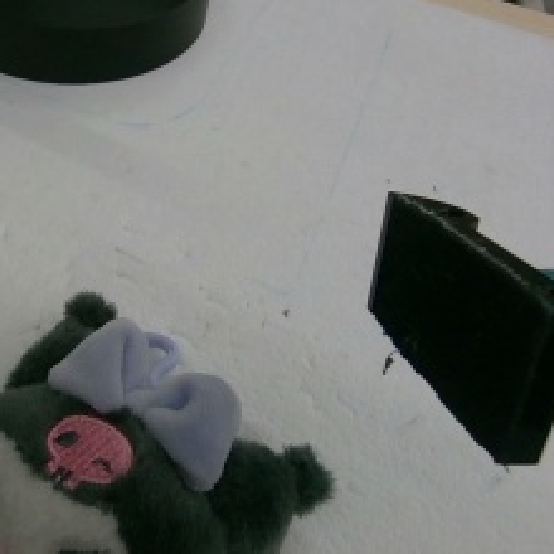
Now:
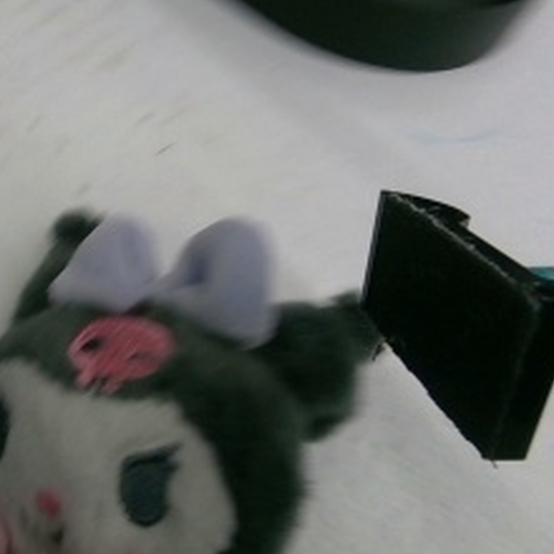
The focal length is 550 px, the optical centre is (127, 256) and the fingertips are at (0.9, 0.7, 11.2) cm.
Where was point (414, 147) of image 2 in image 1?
[130, 133]
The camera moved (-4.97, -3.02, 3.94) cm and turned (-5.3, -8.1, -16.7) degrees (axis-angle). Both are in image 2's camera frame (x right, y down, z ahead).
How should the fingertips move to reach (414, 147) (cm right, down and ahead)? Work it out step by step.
In image 1: (130, 133)
Lens distortion: small
With the camera's turn undone = (130, 133) rotated by (5.3, 8.1, 16.7) degrees = (253, 94)
Parallax in x = 253 − 414 = -161 px
Pixels from centre = 253 − 127 = 126 px
Depth = (focal length × move right − pixels from centre × move ahead) ÷ parallax = (550 × (-4.97) − 126 × 3.94) ÷ (-161) = (-2733.5 − 496.44) ÷ (-161) = -3229.94 ÷ (-161) = 20.1 cm
Right of the camera = (x − centre x) × depth ÷ focal length = (414 − 127) × 20.1 ÷ 550 = 10.5 cm
Down from the camera = (y − centre y) × depth ÷ focal length = (147 − 256) × 20.1 ÷ 550 = -4.0 cm
Offset = (right, down, depth) − fingertips = (10.5, -4.0, 20.1) − (0.9, 0.7, 11.2) = (9.6, -4.7, 8.9) cm
Between the fingers? no
